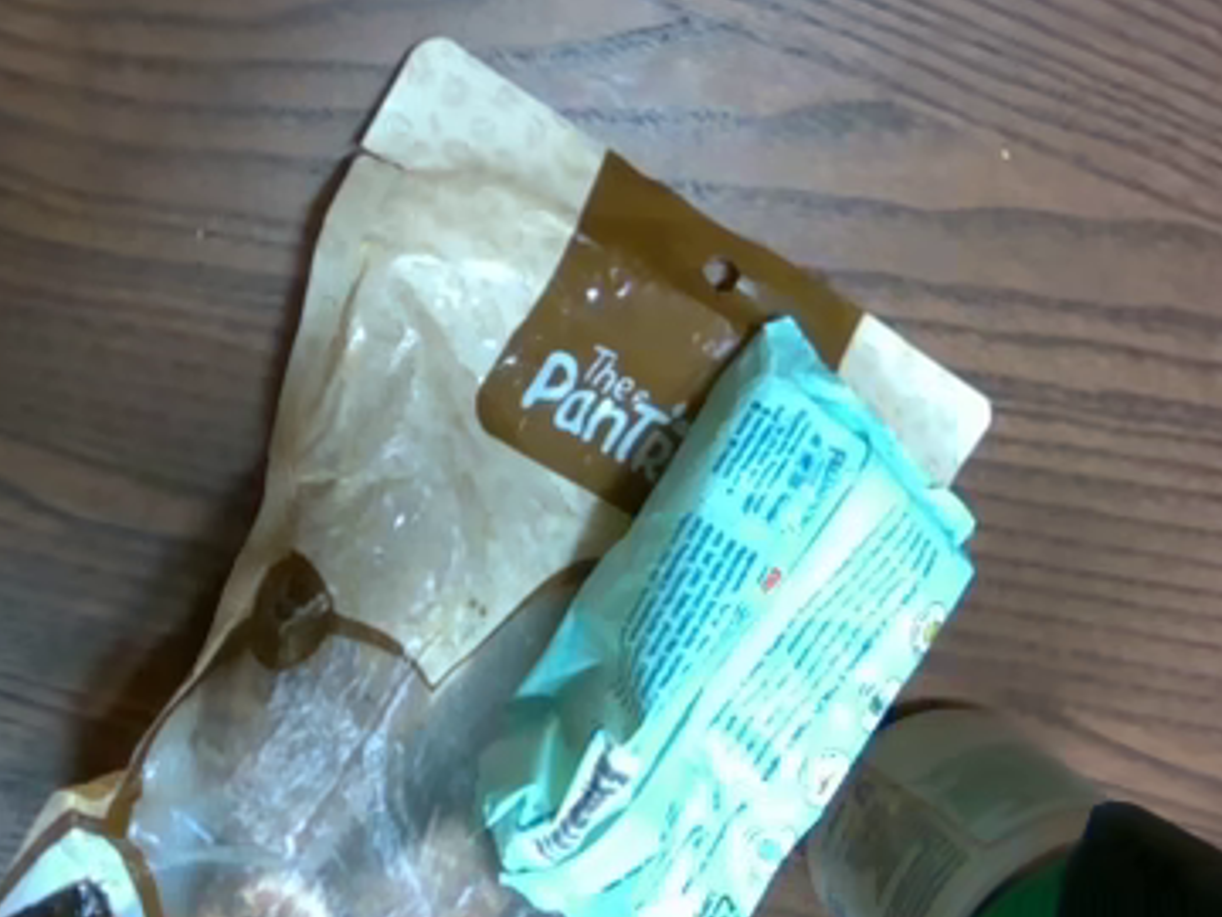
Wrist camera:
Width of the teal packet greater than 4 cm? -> Yes.
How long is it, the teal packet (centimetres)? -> Around 11.5 cm.
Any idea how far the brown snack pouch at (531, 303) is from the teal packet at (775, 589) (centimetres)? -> Around 7.3 cm.
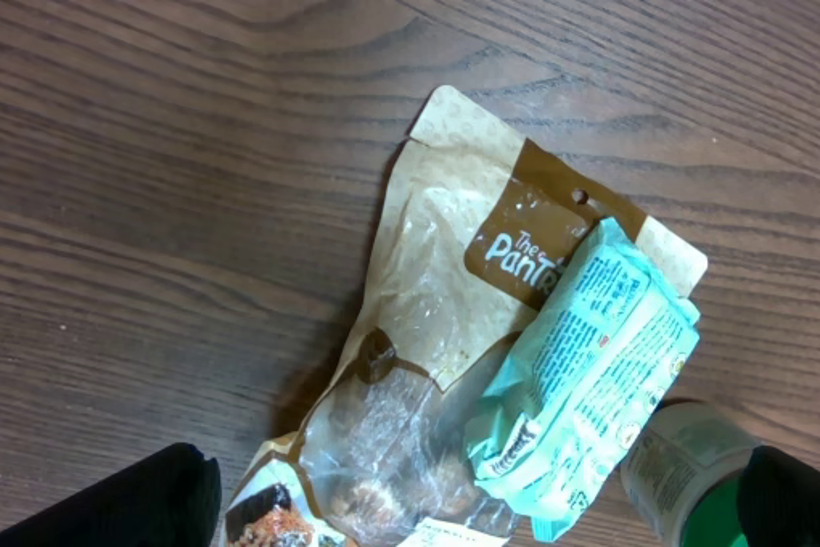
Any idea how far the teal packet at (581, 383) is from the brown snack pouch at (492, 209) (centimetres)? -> Around 8.0 cm.
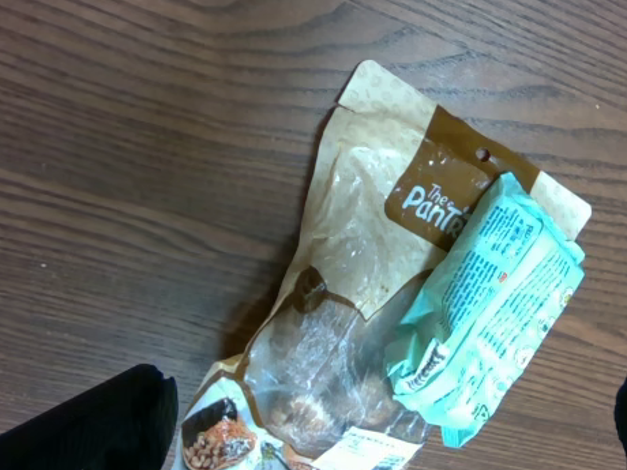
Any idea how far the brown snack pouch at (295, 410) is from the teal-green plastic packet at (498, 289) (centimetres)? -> Around 11.8 cm.
